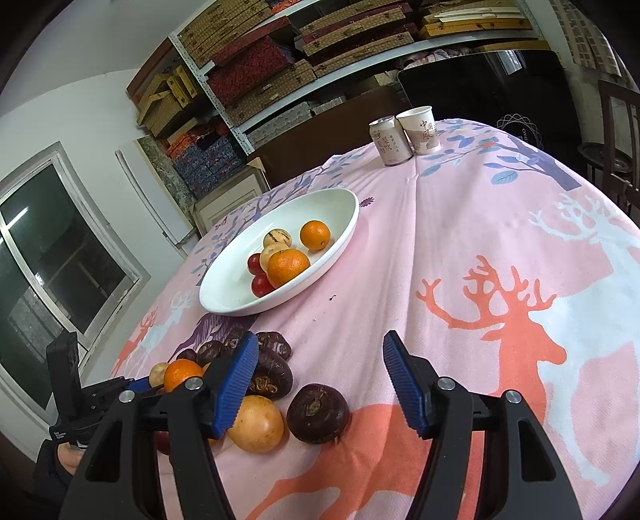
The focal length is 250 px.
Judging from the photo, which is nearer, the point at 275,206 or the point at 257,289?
the point at 257,289

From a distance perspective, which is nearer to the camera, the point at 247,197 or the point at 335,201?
the point at 335,201

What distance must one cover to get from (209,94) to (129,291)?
1.253 meters

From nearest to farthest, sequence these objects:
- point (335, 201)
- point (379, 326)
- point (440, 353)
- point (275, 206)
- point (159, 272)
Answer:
point (440, 353) → point (379, 326) → point (335, 201) → point (275, 206) → point (159, 272)

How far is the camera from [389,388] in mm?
136

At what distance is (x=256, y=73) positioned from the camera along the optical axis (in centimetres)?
87.7

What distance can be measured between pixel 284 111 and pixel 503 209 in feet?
4.391

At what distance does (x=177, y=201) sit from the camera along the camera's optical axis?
1481 mm

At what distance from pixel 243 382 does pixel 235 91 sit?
4.458 feet

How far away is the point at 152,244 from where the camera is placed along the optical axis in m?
1.288

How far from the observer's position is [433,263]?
193 mm

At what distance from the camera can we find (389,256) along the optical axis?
236 millimetres

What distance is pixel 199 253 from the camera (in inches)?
25.06

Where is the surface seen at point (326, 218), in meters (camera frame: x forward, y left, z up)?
(0.359, -0.007, 0.080)

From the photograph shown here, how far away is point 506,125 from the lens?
74.5cm

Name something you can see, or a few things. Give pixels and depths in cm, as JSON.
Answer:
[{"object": "dark brown fruit", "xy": [318, 413], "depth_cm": 13.2}, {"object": "yellow fruit", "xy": [256, 423], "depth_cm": 13.6}]

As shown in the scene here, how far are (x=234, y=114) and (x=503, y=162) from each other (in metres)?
1.359

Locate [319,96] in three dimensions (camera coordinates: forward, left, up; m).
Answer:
(1.100, 0.011, 0.967)
